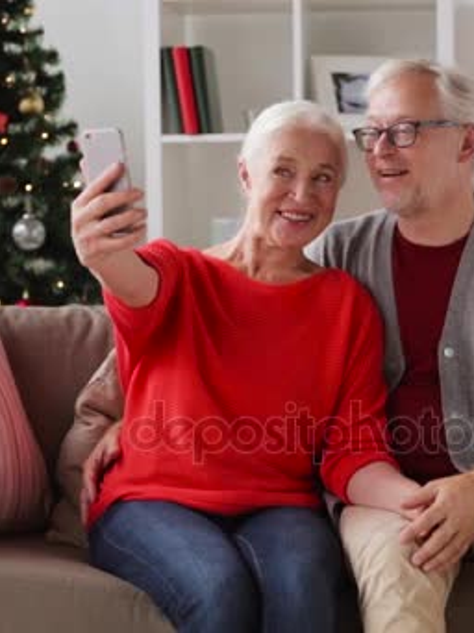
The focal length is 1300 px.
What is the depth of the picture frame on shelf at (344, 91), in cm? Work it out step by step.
Edge pixels: (348, 55), (348, 138)
Real span: about 23.4 cm
Span in the image = 138 - 55 = 83 px
Depth = focal length * real span / span in the image = 1300 * 23.4 / 83 = 366.5 cm
